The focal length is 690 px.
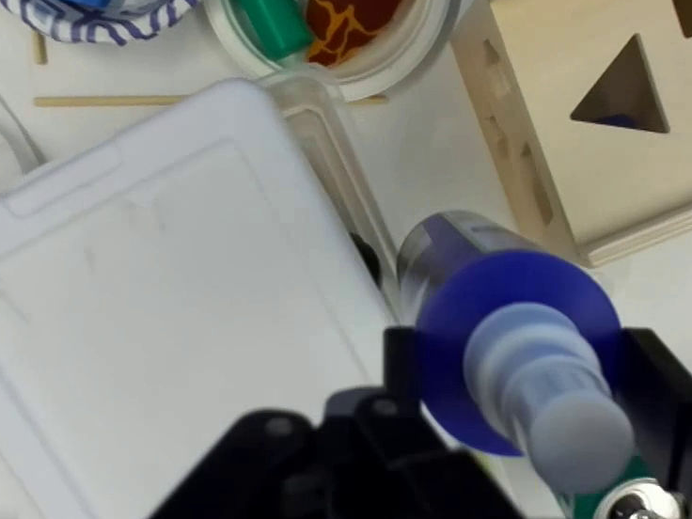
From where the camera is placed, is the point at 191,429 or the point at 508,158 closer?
the point at 191,429

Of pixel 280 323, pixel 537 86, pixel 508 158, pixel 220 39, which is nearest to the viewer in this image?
pixel 537 86

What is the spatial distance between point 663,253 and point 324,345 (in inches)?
10.20

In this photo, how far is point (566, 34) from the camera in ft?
1.047

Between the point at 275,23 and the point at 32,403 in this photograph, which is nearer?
the point at 32,403

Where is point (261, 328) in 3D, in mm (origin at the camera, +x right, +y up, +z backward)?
(-42, -35, -346)

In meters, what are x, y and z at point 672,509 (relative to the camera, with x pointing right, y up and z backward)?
(0.176, -0.135, -0.356)

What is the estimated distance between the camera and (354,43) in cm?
43.6

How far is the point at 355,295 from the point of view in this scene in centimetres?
33.9

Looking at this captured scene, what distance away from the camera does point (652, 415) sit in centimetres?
13.8

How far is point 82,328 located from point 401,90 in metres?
0.243

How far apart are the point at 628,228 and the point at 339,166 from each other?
0.492 ft

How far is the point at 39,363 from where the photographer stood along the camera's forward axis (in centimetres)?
35.0

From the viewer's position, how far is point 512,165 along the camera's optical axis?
15.66 inches

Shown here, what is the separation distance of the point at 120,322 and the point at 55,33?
184mm

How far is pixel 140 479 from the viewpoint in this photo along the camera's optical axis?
35.8 cm

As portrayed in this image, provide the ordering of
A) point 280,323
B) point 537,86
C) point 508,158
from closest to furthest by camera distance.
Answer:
point 537,86
point 280,323
point 508,158

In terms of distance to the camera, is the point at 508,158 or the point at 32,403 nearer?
the point at 32,403

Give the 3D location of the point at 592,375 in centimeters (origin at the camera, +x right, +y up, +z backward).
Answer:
(4.9, -2.3, -13.2)

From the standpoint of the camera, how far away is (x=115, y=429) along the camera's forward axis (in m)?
0.355

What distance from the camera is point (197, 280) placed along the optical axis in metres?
0.344

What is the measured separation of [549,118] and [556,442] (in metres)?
0.233

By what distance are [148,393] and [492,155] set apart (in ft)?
0.849
